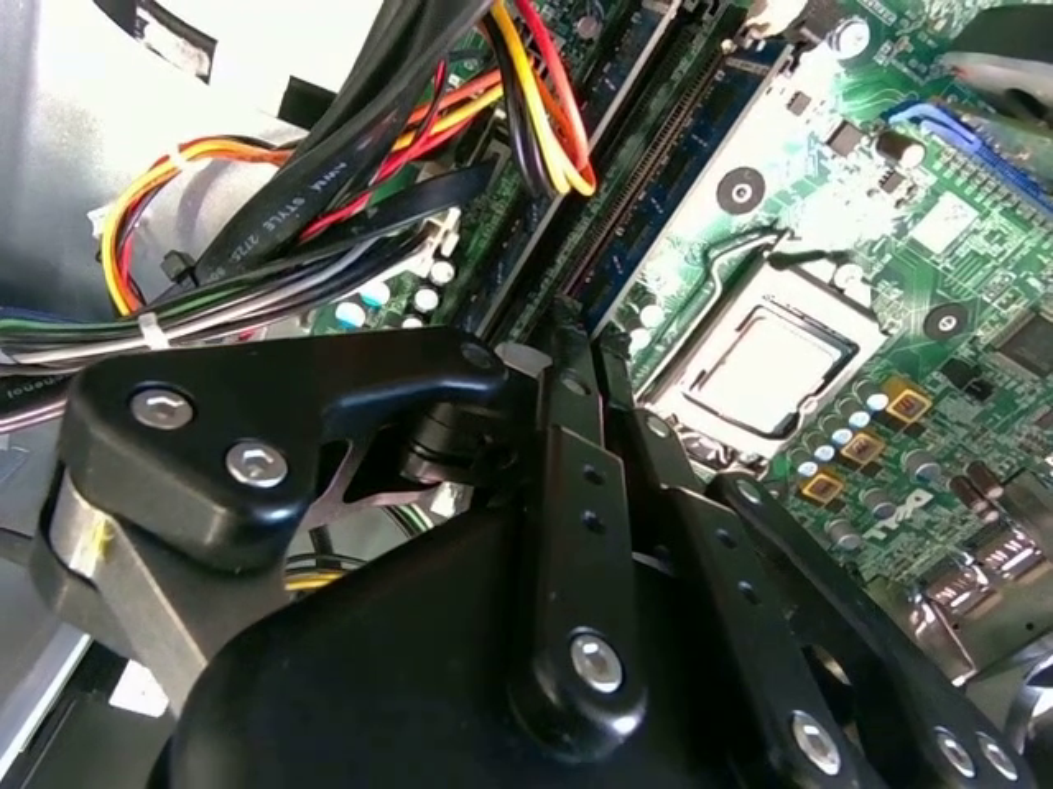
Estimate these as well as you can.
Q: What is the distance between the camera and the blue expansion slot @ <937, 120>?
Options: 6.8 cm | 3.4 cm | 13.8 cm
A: 13.8 cm
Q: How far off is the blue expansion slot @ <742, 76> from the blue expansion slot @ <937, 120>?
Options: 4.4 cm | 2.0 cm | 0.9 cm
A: 4.4 cm
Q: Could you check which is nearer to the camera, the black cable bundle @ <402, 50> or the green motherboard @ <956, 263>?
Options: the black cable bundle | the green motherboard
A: the black cable bundle
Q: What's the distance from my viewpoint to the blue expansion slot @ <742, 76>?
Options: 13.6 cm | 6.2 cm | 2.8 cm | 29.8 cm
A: 13.6 cm
